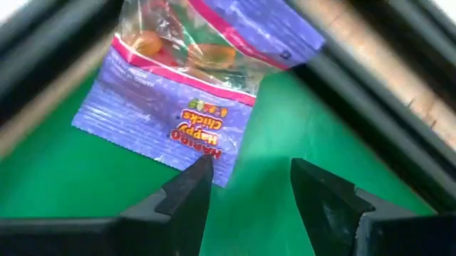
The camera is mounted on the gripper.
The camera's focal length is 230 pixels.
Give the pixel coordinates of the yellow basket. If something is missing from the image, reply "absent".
absent
